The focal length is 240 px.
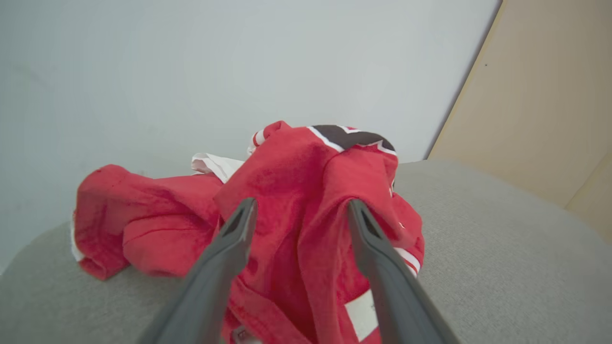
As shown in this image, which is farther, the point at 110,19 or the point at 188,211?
the point at 110,19

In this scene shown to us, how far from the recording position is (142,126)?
43.3 centimetres

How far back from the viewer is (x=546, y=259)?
0.294 meters

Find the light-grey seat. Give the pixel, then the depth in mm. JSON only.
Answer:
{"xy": [501, 239], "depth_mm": 313}

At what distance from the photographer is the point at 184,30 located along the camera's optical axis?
39.2 centimetres

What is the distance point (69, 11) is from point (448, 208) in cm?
63.0

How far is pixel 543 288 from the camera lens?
24.3 cm

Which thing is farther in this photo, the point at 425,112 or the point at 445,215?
the point at 425,112

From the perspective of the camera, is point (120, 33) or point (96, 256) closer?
point (96, 256)

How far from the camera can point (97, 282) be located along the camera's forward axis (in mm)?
170

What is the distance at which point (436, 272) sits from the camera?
0.231m

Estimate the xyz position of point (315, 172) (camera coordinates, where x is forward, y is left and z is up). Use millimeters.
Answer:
(129, -6, 10)

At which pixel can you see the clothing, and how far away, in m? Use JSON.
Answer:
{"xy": [296, 167], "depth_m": 0.126}

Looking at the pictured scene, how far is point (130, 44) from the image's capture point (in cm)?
36.2

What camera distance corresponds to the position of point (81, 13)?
1.022ft

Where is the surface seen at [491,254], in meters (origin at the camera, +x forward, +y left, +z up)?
(0.278, -0.231, -0.079)

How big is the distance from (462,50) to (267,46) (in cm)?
75.4

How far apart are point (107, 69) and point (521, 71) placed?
111.7 centimetres

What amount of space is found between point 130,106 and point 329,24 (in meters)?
0.454
